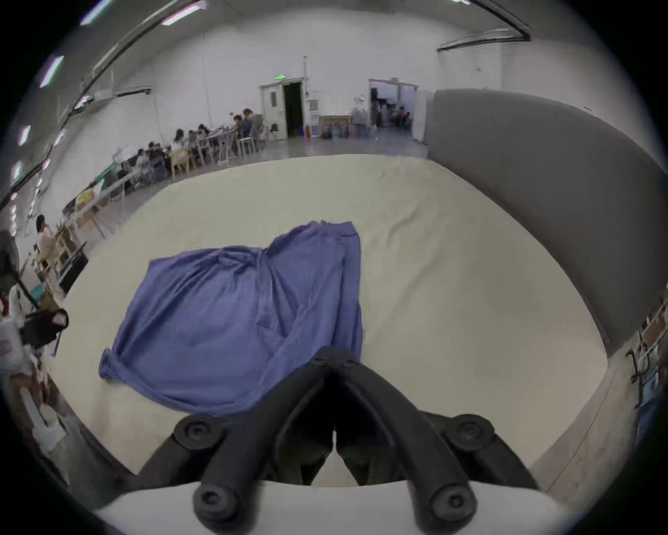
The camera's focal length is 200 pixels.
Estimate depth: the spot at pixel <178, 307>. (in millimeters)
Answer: 304 millimeters
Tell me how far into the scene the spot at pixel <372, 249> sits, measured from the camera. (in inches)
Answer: 16.5 inches
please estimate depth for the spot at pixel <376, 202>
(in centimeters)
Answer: 58.3 centimeters
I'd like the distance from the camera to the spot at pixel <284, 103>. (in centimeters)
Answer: 499.5 centimeters
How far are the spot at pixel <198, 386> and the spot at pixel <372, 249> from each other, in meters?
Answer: 0.408 meters
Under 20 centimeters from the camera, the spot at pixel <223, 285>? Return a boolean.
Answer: False
